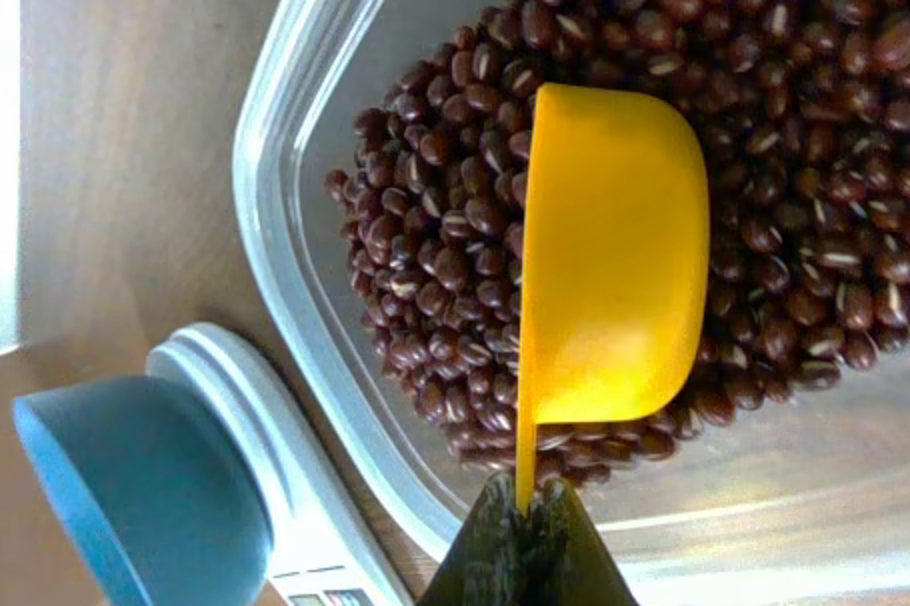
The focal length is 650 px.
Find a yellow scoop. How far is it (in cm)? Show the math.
Location: (617, 189)
Opposite edges: (523, 297), (703, 306)
Size in the image = √((703 - 523)² + (306 - 297)²) = 180 px
True size ≈ 2.9 cm
Depth = focal length · true size / size in the image = 650 · 2.9 / 180 = 10.5 cm
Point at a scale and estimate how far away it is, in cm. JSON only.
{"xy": [333, 575], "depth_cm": 35.4}
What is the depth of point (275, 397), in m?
0.343
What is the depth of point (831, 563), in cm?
8.0
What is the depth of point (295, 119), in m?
0.130
